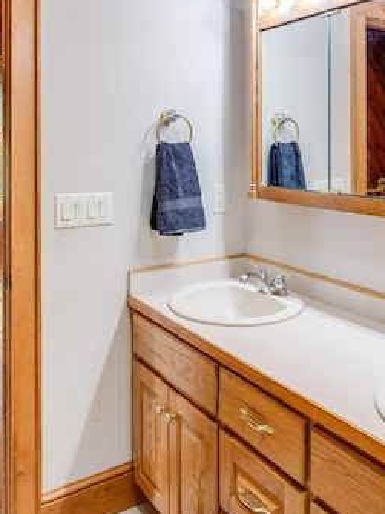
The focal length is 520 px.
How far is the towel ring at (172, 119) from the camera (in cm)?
201.6
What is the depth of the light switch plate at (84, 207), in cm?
185.1
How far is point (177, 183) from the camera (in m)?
1.973
